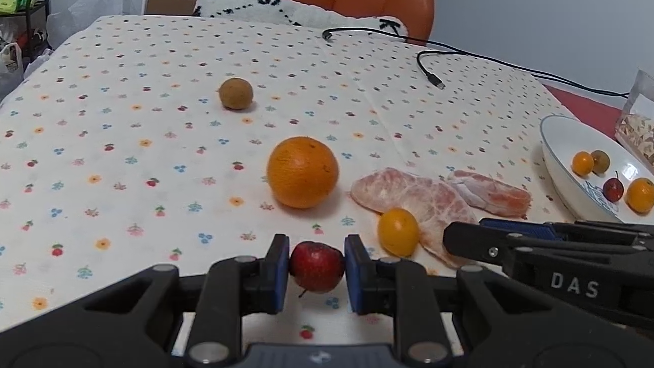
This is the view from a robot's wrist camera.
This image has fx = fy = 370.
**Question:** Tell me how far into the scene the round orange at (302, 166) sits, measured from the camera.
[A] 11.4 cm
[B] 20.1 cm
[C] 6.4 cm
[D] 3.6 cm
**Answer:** [B]

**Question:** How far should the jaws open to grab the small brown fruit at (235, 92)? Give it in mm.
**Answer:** 27 mm

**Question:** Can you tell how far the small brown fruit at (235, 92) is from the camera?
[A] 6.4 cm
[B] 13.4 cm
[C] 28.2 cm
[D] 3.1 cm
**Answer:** [C]

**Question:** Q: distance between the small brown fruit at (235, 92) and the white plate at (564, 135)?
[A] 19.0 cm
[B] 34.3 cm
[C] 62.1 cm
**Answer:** [B]

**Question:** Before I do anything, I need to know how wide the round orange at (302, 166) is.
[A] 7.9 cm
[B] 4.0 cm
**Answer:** [B]

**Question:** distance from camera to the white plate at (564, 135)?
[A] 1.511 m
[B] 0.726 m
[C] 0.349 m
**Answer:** [C]

